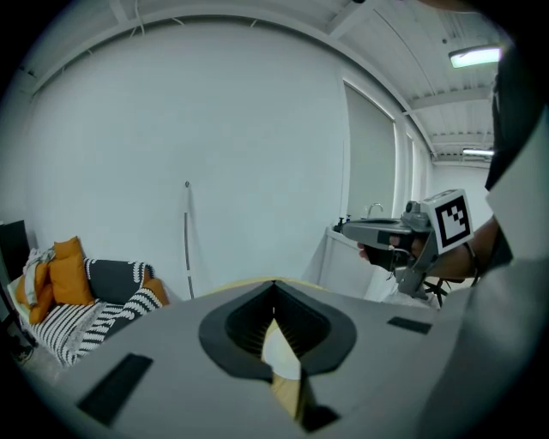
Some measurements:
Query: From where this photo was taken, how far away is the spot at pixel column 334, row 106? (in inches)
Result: ~33.1 inches
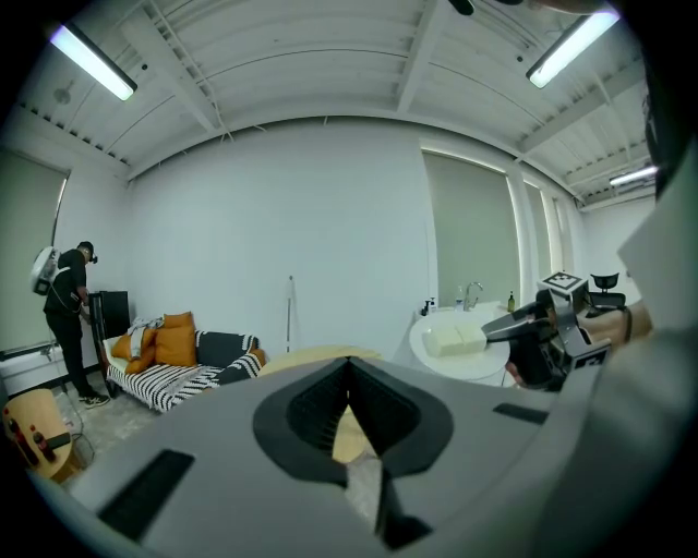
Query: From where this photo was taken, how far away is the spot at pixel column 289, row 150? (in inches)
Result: ~49.1 inches
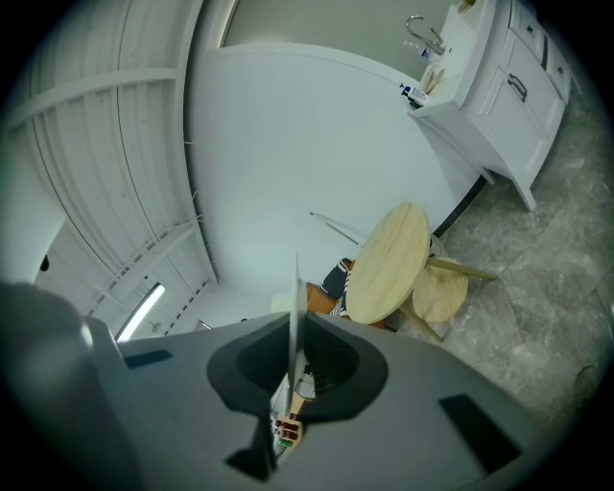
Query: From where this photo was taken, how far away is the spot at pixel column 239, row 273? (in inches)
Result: ~105.3 inches
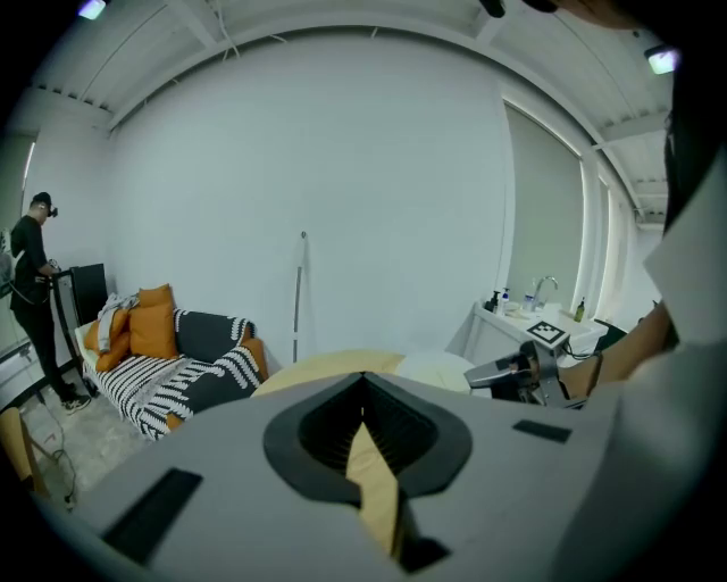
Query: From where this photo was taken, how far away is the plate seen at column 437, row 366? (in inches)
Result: ~9.9 inches
